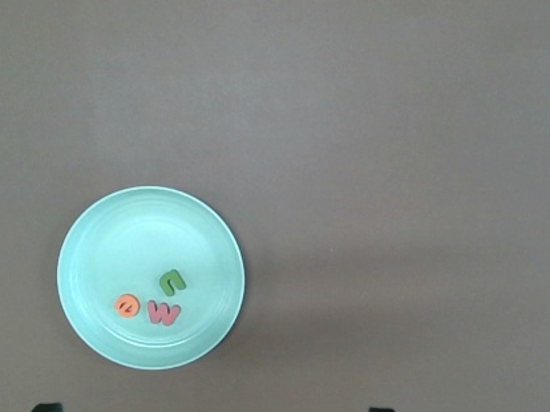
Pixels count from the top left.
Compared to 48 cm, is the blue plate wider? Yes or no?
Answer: No.
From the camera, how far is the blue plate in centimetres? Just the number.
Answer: 56.4
